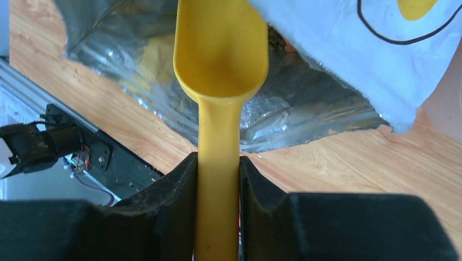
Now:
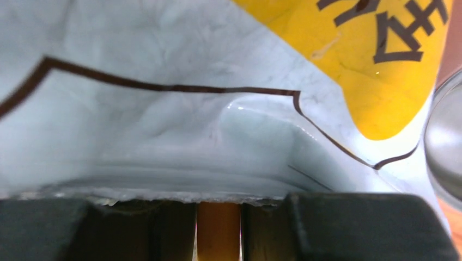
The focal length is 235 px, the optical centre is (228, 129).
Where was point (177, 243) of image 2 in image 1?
on the gripper
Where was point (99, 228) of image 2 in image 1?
on the gripper
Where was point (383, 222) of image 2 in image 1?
on the gripper
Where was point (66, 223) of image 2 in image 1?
on the gripper
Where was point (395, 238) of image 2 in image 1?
on the gripper
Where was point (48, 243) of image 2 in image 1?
on the gripper
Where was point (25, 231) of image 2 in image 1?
on the gripper
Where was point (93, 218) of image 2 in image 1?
on the gripper
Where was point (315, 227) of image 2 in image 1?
on the gripper
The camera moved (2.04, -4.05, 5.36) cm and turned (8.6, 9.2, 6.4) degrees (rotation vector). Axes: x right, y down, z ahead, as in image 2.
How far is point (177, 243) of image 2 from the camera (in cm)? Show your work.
Match in image 1: it moves with the camera, so can't triangulate
Depth ≈ 7.9 cm
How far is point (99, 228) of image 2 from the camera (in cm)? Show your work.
Match in image 1: it moves with the camera, so can't triangulate
Depth ≈ 3.8 cm
